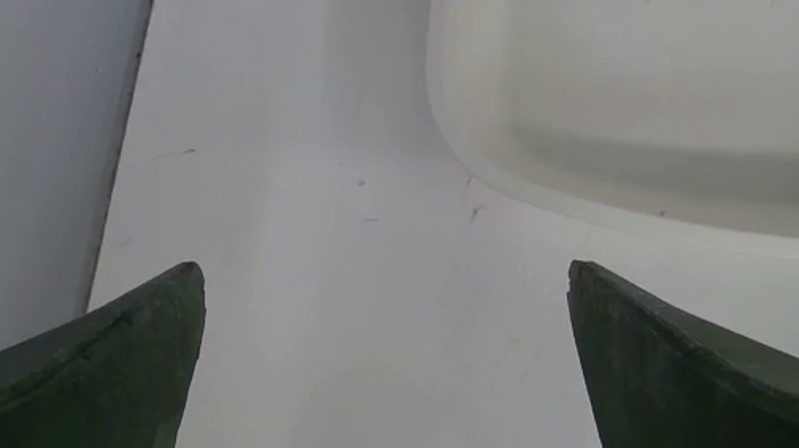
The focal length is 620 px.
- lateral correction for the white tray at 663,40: right
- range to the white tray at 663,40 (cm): 31.5
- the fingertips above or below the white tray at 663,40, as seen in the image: below
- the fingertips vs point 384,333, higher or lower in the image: higher
